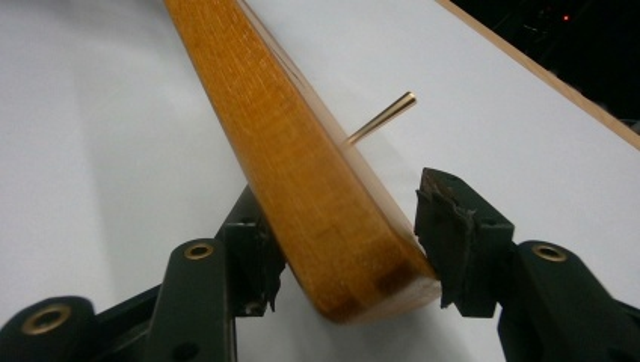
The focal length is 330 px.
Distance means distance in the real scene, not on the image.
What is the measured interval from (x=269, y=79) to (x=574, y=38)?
182.2 centimetres

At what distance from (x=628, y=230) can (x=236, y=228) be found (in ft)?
0.91

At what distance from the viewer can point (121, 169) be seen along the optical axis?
16.8 centimetres

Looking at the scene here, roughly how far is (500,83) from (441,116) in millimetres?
110

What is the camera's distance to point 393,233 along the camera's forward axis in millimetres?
68

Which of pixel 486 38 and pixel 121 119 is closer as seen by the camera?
pixel 121 119

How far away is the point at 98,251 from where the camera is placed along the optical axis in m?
0.14

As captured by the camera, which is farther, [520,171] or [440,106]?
[440,106]

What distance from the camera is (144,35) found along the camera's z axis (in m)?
0.24

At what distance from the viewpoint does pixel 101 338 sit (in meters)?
0.06

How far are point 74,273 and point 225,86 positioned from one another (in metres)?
0.11

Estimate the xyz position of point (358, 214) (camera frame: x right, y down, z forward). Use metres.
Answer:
(0.008, 0.007, 0.069)

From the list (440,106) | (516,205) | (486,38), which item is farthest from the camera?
(486,38)

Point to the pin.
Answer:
(382, 116)

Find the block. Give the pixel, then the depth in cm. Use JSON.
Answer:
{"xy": [302, 174], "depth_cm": 7.5}

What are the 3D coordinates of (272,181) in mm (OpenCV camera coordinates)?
(-11, 0, 77)

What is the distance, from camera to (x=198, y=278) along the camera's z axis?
0.207 ft

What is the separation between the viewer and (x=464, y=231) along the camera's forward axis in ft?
0.25

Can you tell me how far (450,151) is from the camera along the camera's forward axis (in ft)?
0.78
